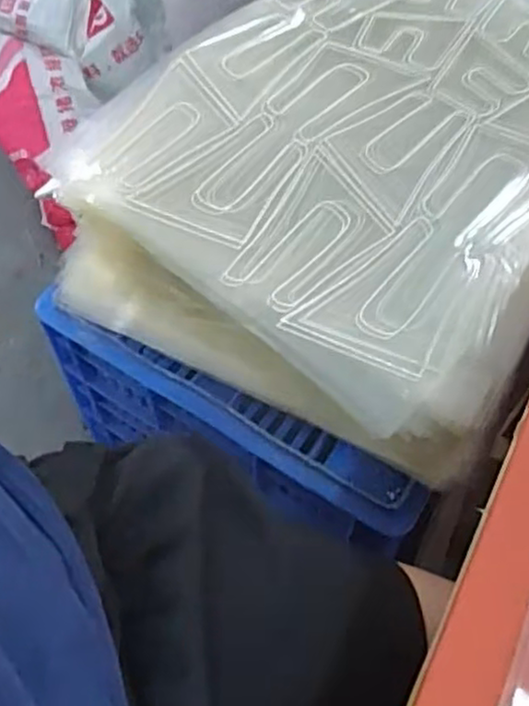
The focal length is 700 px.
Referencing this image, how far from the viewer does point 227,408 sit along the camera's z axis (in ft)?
2.330

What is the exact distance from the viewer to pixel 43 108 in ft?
4.086

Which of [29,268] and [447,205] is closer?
[447,205]

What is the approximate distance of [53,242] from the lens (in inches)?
52.52

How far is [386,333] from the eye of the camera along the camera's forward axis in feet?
1.898

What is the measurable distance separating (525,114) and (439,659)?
21.38 inches

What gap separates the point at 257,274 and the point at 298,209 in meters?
0.077

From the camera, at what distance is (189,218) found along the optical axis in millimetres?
639

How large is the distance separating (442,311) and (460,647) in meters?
0.305

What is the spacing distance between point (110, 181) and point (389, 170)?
267 mm

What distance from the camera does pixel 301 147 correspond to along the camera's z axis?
0.663 metres

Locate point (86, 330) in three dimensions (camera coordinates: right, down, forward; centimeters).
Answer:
(-18.9, -2.5, 75.7)

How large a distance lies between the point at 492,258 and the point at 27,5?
39.93 inches

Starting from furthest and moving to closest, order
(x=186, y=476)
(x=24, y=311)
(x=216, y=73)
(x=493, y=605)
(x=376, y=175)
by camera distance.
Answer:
1. (x=24, y=311)
2. (x=216, y=73)
3. (x=376, y=175)
4. (x=186, y=476)
5. (x=493, y=605)

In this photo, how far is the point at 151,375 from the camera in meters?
0.738

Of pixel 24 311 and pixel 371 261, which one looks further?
pixel 24 311

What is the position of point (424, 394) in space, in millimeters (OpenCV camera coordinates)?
(127, 32, 558)

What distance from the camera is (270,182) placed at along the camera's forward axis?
649mm

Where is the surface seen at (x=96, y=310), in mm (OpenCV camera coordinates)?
(-171, -45, 726)

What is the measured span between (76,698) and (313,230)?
0.419 meters

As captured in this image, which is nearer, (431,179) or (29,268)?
(431,179)

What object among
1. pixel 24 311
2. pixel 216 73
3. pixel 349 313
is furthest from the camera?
pixel 24 311

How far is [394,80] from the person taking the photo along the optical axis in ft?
2.318
